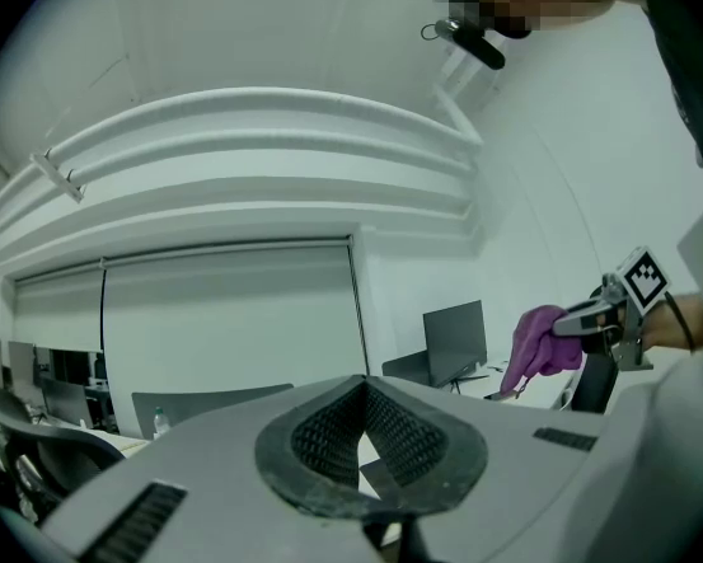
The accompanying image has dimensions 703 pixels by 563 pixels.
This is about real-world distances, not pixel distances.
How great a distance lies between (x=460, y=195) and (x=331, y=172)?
1086mm

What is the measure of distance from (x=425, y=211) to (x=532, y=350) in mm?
1347

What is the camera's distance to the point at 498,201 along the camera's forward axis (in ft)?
4.027

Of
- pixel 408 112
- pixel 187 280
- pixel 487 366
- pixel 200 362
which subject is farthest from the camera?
pixel 487 366

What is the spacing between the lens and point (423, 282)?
3.904ft

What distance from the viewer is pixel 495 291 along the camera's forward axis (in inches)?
51.22

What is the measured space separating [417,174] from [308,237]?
0.918 metres

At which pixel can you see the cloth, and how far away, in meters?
[538,339], 0.211 meters

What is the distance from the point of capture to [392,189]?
3.903 feet

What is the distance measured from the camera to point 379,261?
3.605 ft

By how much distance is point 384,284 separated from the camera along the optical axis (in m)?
1.069

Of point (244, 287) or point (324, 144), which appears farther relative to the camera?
point (244, 287)

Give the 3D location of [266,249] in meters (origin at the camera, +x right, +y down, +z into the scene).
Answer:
(-0.529, -0.197, 1.136)

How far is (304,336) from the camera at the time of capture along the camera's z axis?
108.2cm

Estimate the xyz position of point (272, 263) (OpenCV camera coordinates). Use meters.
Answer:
(-0.482, -0.109, 1.131)

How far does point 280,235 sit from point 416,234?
0.901m

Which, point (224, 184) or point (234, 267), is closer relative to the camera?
point (224, 184)

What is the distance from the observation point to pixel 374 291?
1.040 meters
